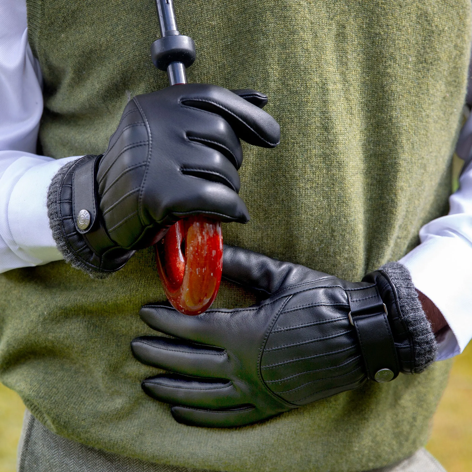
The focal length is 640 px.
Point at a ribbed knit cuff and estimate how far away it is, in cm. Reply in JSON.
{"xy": [58, 222], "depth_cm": 53.7}
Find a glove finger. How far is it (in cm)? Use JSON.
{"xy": [233, 113], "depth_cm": 48.3}
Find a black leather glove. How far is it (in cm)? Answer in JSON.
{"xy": [284, 342], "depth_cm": 57.6}
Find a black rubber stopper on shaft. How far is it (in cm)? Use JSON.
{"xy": [172, 51], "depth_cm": 48.8}
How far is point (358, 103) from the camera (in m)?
0.605
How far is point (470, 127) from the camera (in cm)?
71.6
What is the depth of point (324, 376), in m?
0.583
